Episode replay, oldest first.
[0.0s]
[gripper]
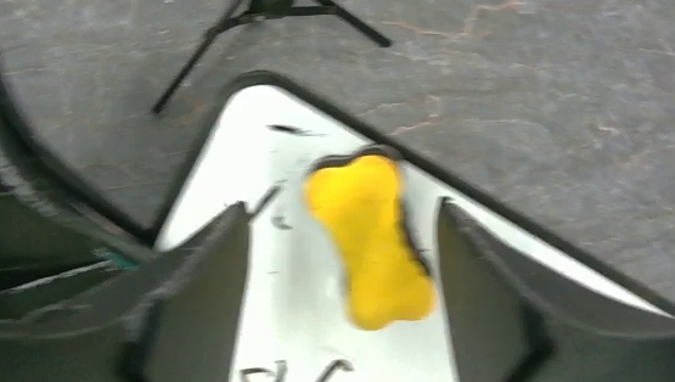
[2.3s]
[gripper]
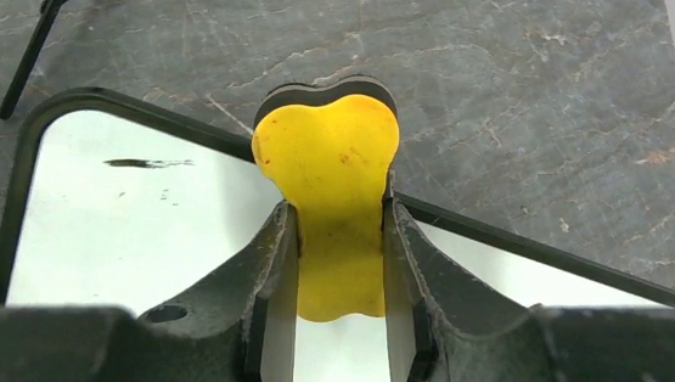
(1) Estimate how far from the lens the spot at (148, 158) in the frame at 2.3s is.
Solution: 152 mm
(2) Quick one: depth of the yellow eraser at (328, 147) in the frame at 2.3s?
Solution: 133 mm
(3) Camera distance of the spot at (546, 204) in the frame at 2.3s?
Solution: 376 mm
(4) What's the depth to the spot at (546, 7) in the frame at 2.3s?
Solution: 409 mm
